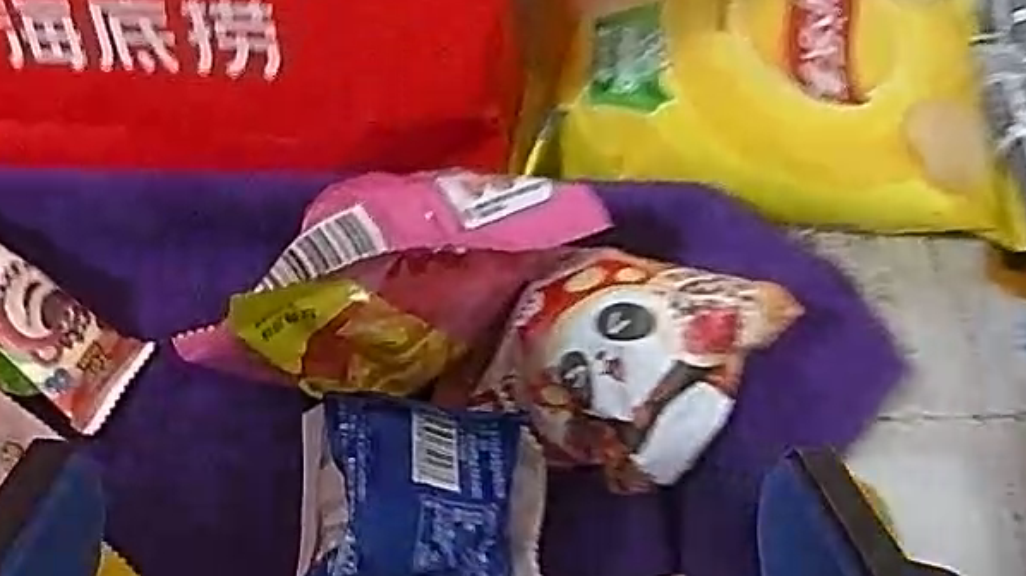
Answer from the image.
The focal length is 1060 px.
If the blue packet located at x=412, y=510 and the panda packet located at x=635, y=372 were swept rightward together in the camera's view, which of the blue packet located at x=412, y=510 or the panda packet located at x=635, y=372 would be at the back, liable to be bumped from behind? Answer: the blue packet
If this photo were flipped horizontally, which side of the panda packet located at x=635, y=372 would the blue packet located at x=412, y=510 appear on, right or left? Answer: right
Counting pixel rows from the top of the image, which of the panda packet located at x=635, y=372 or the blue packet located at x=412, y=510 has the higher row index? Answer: the blue packet
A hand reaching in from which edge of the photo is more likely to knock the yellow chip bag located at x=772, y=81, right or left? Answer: right
